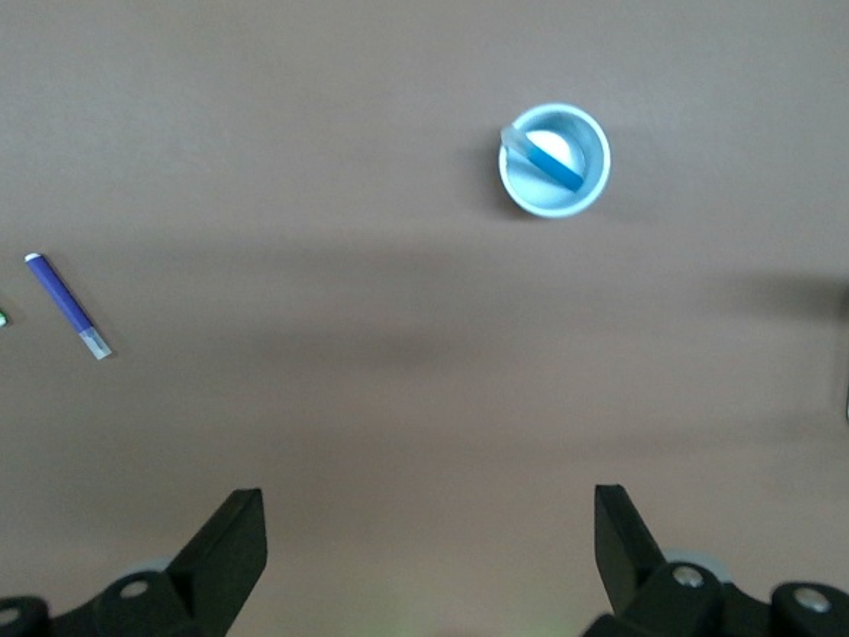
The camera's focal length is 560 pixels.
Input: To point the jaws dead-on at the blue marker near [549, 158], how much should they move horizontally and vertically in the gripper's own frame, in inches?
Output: In gripper coordinates, pointing the fingers straight at the blue marker near [549, 158] calls for a shift of 3.5 in to the right and 5.5 in up.
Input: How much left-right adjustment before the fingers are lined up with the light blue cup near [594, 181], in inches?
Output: Roughly 4.8 in to the right for the light blue cup near [594, 181].
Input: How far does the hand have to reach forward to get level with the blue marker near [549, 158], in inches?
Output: Around 14.1 in forward.
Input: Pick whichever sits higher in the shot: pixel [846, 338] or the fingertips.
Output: In the shot, pixel [846, 338] appears higher than the fingertips.
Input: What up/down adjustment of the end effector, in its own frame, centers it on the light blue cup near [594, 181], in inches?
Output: The up/down move of the end effector in its own frame that lines it up with the light blue cup near [594, 181] is 4.6 in up.
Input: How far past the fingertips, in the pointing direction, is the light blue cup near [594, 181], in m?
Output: The light blue cup near [594, 181] is 0.326 m ahead.
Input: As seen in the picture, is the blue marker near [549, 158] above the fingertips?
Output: Yes.
